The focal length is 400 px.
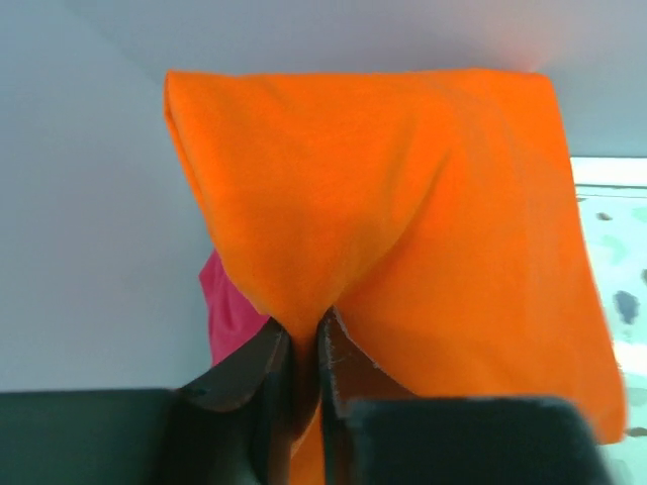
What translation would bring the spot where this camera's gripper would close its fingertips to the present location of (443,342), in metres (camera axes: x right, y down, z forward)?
(0.052, 0.013, 0.006)

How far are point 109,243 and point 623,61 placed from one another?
31.0 centimetres

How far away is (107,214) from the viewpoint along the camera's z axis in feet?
0.848

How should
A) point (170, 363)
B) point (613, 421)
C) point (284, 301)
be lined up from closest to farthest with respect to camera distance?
point (284, 301)
point (613, 421)
point (170, 363)

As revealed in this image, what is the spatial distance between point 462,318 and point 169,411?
143mm

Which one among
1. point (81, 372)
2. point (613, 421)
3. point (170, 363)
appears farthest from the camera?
point (170, 363)

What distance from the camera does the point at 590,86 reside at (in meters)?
0.205

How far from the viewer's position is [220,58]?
0.801ft

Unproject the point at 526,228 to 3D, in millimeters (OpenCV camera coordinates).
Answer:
(86, -7, 171)

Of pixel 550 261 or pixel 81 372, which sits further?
pixel 81 372

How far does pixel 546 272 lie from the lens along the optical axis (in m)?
0.173

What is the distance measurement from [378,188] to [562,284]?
0.100 m

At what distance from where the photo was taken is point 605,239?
26.5cm

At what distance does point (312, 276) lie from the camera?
12.7 cm

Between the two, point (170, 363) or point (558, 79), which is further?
point (170, 363)

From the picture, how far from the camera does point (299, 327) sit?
112mm

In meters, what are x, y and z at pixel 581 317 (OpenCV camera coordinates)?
(0.115, 0.033, 0.179)

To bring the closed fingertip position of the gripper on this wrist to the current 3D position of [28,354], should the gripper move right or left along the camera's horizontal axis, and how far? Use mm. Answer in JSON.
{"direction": "left", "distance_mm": 164}

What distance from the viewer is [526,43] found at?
18.5cm

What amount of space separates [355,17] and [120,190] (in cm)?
18.8

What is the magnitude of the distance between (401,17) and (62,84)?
0.191 m

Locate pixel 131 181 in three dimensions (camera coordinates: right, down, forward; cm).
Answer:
(-13.8, -4.5, 27.4)

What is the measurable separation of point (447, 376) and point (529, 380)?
1.68 inches

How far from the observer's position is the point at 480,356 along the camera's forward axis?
0.158 metres

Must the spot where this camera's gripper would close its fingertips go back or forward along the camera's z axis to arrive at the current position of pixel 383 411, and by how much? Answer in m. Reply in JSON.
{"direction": "back", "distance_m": 0.116}

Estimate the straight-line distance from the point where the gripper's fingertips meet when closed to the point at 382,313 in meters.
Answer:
0.028

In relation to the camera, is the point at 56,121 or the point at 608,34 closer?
the point at 608,34
